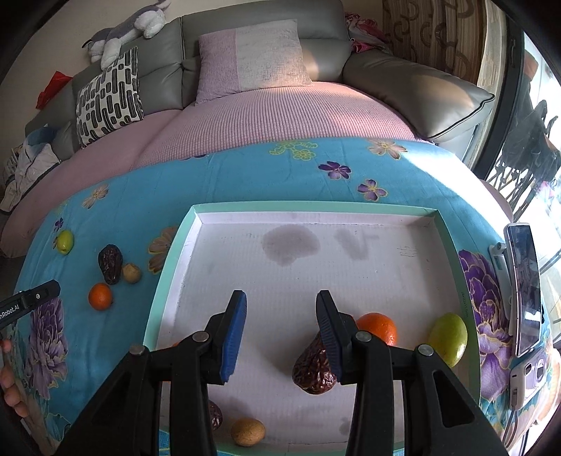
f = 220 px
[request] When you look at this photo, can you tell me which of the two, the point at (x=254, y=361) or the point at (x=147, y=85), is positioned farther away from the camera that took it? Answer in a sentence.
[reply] In this photo, of the point at (x=254, y=361) and the point at (x=147, y=85), the more distant one is the point at (x=147, y=85).
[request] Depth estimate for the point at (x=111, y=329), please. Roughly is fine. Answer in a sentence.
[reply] The distance between the lens and the point at (x=111, y=329) is 179 millimeters.
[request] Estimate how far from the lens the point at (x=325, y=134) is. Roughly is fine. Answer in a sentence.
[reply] The point at (x=325, y=134) appears at a camera distance of 390 millimeters.
